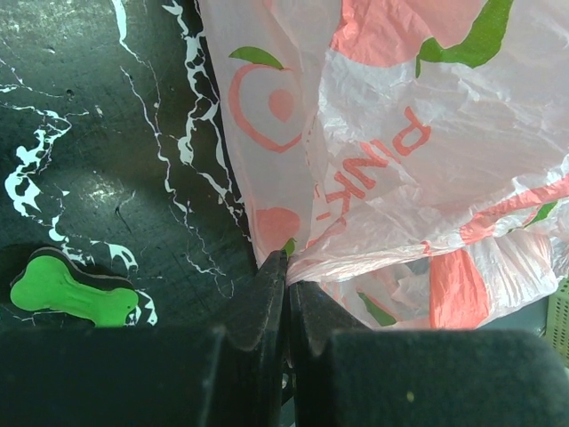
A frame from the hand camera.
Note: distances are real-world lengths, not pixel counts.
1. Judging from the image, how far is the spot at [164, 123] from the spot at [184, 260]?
10.7cm
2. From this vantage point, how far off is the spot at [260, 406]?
6.1cm
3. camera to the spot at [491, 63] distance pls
13.1cm
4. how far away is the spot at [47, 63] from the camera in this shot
22.5cm
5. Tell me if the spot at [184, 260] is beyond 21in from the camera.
No
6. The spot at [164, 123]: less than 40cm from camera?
Yes
